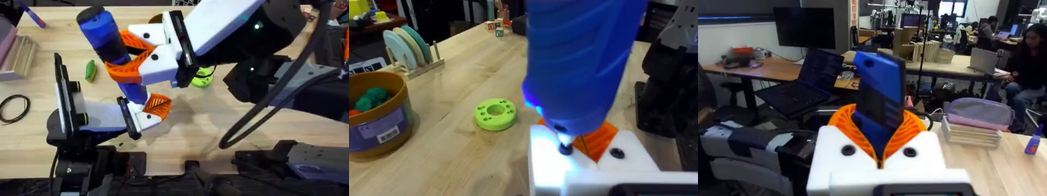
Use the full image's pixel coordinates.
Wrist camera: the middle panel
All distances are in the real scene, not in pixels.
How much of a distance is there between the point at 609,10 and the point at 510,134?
33.0 centimetres

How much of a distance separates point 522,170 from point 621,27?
11.14 inches

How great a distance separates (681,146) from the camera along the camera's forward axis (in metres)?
0.371

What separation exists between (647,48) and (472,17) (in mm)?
2426

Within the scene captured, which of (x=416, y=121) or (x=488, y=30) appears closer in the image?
(x=416, y=121)

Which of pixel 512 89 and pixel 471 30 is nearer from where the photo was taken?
pixel 512 89

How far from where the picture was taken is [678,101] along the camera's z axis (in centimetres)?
37.6

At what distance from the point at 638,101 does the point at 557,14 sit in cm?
45.8

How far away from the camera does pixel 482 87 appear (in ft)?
1.713

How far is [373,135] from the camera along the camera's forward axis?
304 mm

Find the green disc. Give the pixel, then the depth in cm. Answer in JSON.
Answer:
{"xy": [494, 113], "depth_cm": 43.0}

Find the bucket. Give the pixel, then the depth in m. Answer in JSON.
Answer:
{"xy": [376, 117], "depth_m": 0.293}

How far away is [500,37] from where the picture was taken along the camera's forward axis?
843mm

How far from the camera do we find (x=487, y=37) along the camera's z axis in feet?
2.751

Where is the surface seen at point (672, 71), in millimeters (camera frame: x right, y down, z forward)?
(265, -51, 349)

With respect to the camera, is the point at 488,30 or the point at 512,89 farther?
the point at 488,30

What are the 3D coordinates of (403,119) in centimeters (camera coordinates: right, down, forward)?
(-20.3, 3.2, 33.9)

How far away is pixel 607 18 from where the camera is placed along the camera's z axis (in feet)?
0.264

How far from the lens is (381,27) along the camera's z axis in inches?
52.05
